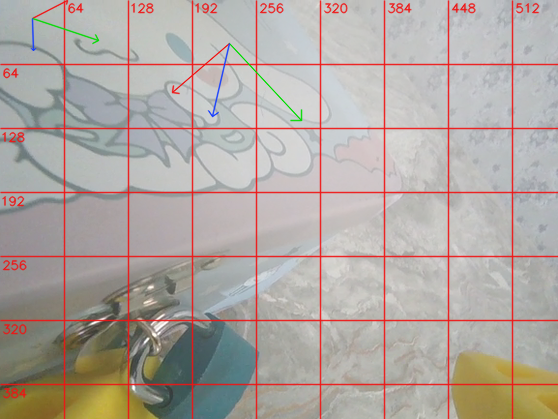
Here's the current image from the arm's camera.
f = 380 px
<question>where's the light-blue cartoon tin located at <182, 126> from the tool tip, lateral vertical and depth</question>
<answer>0.023 meters to the left / 0.059 meters up / 0.004 meters forward.</answer>
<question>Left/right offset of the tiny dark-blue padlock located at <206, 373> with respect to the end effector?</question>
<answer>0.019 meters to the left.</answer>
